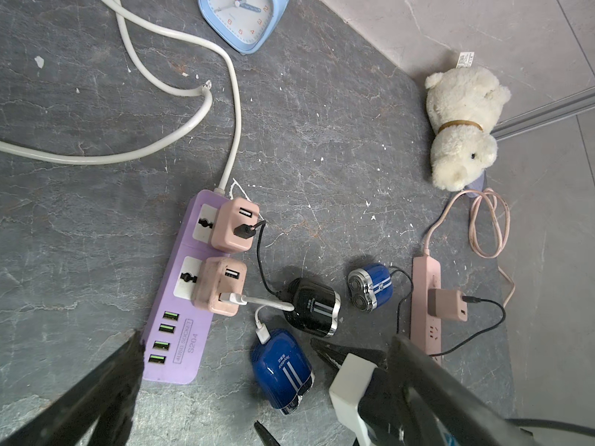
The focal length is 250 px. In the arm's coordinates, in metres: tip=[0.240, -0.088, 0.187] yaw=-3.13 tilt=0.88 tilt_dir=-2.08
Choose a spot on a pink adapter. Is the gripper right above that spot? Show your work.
Pink adapter: at (216, 285)
Where the gripper would land: (180, 316)
Offset right in the image ≈ 0.014 m
Offset up in the image ≈ 0.024 m
Image right, in the arm's axes = (cos(yaw), sin(yaw)) = (cos(-3.13), sin(-3.13)) = (-1.000, -0.012)
Image up, in the arm's axes = (-sin(yaw), cos(yaw)) = (0.012, -1.000)
Move = offset right × image right + offset up × image up = 0.014 × (-1.000, -0.012) + 0.024 × (0.012, -1.000) = (-0.014, -0.024) m
Goal = tip + move = (0.240, -0.088) + (-0.014, -0.024) = (0.226, -0.112) m
Distance to move = √((-0.014)² + (-0.024)²) = 0.028 m
Lined up (within 0.02 m)? 0.028 ≥ 0.02, so no
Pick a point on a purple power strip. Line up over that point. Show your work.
Purple power strip: at (179, 335)
Where the gripper would land: (180, 316)
Offset right in the image ≈ 0.001 m
Offset up in the image ≈ -0.015 m
Image right, in the arm's axes = (cos(yaw), sin(yaw)) = (cos(-3.13), sin(-3.13)) = (-1.000, -0.012)
Image up, in the arm's axes = (-sin(yaw), cos(yaw)) = (0.012, -1.000)
Move = offset right × image right + offset up × image up = 0.001 × (-1.000, -0.012) + (-0.015) × (0.012, -1.000) = (-0.001, 0.015) m
Goal = tip + move = (0.240, -0.088) + (-0.001, 0.015) = (0.239, -0.073) m
Distance to move = √((-0.001)² + 0.015²) = 0.015 m
Lined up before moving (within 0.02 m)? 0.015 < 0.02, so yes
